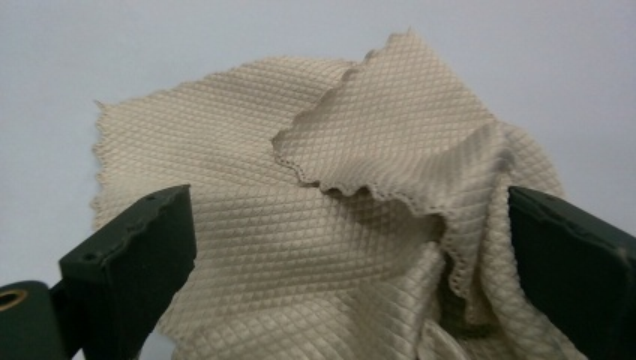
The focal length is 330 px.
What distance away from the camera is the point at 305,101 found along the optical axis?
13.6 centimetres

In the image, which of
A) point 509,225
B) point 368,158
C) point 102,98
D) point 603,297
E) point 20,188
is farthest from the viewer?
point 102,98

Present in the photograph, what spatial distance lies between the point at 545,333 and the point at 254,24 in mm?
186

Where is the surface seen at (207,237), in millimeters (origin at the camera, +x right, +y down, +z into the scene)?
(-35, 18, 103)

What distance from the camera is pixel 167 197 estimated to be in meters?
0.08

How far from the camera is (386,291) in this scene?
86 millimetres

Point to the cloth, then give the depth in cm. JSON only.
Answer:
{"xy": [315, 225], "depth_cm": 10.0}

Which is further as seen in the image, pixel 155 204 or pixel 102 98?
pixel 102 98

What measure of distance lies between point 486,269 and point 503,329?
0.053 ft

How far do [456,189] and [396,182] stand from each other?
17 mm

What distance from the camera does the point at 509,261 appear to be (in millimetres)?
82

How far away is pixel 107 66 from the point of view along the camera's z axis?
173 millimetres

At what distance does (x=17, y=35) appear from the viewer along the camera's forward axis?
0.19m

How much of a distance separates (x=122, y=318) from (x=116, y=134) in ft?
0.35

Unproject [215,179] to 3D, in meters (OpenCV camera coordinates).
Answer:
(-0.039, 0.000, 0.123)

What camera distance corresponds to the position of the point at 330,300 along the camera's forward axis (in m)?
0.09

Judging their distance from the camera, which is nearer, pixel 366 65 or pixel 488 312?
pixel 488 312

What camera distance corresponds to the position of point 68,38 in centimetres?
18.8
